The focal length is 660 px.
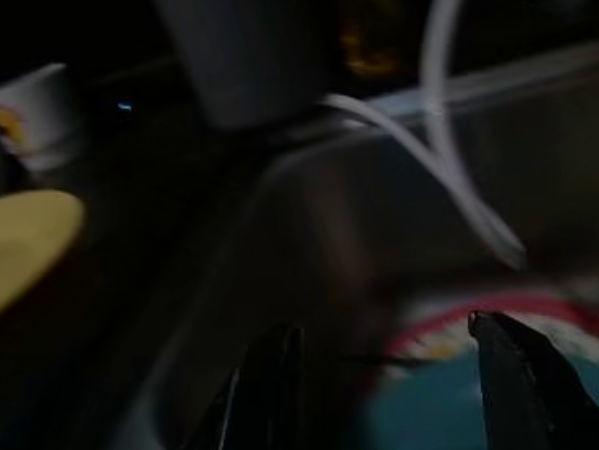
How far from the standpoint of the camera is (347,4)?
1.711 ft

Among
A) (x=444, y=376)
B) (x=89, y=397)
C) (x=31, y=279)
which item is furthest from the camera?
(x=444, y=376)

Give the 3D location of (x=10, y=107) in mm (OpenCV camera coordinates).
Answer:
(-257, -105, 603)

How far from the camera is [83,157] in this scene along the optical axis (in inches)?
24.50

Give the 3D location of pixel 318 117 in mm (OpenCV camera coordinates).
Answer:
(16, -88, 535)

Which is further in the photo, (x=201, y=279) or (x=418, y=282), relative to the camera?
(x=418, y=282)

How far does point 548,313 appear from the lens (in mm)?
492

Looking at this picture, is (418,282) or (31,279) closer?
(31,279)

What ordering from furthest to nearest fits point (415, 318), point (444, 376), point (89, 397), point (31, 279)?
point (415, 318) → point (444, 376) → point (31, 279) → point (89, 397)

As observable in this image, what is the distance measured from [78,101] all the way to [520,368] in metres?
0.613

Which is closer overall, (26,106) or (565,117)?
(565,117)

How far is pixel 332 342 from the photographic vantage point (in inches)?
21.10

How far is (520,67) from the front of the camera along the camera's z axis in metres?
0.485

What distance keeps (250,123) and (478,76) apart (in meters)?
0.181

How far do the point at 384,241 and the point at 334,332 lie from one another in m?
0.086

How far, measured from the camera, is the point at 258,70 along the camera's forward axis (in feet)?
1.666

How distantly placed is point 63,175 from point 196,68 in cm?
15.7

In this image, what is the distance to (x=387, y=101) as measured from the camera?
51.6 cm

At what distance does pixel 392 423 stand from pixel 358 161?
0.669 ft

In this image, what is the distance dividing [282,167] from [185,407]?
0.821 ft

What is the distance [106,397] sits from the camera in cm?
28.4

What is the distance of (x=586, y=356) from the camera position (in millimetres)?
443

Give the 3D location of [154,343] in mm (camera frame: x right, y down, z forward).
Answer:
(-72, 59, 329)
